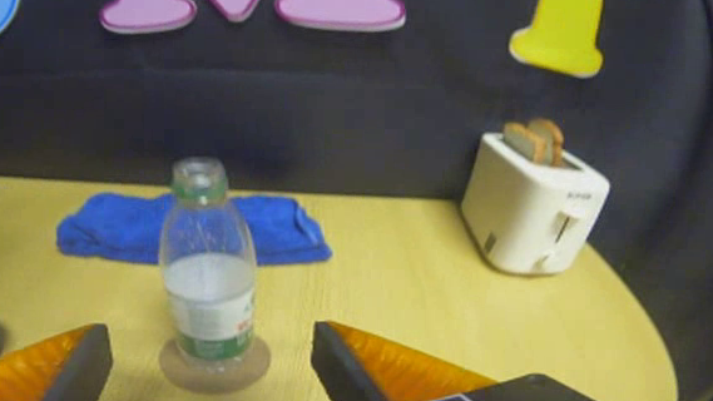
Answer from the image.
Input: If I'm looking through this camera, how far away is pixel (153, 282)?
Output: That's 436 millimeters.
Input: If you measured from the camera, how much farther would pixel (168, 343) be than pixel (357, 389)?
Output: Something like 242 millimeters.
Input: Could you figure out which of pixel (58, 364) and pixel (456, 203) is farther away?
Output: Pixel (456, 203) sits farther back.
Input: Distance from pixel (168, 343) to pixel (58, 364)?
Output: Estimated: 296 millimeters.
